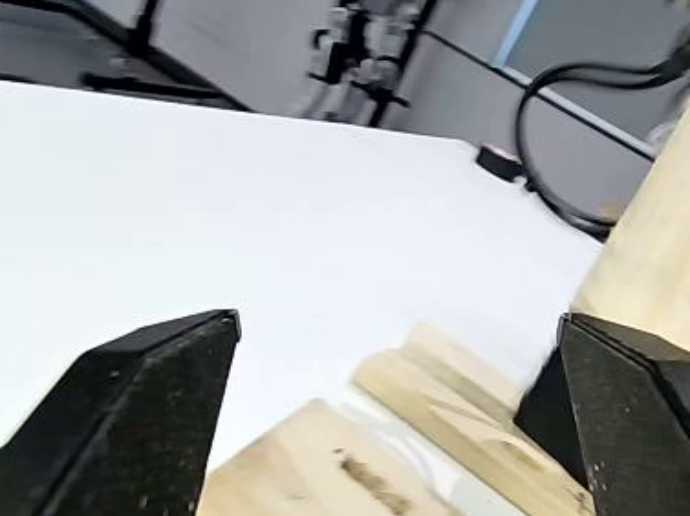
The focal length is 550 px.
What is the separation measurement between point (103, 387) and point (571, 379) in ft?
0.23

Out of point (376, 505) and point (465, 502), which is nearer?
point (376, 505)

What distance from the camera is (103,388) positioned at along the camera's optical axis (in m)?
0.07

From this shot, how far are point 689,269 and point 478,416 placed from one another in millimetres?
181

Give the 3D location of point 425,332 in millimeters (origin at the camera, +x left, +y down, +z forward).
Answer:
(-65, 60, 441)

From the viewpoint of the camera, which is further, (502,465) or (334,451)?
(502,465)

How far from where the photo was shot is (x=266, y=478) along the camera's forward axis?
0.716ft

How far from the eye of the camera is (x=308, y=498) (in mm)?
218

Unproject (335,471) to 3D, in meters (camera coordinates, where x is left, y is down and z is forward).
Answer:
(0.004, 0.092, 0.237)

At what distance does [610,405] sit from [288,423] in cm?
19.3

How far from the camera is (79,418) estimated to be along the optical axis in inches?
2.53

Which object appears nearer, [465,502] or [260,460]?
[260,460]

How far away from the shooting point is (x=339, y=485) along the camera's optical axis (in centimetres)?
23.0

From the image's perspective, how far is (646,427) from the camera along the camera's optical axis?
65 mm

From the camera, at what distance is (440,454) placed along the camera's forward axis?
32.0 centimetres

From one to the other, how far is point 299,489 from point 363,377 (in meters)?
0.13

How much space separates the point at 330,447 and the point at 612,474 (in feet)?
0.61

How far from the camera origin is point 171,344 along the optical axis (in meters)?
0.08

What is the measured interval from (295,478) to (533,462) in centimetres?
16.8

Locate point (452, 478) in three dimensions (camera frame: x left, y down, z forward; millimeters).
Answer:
(-61, 126, 306)

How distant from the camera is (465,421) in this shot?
0.33 meters
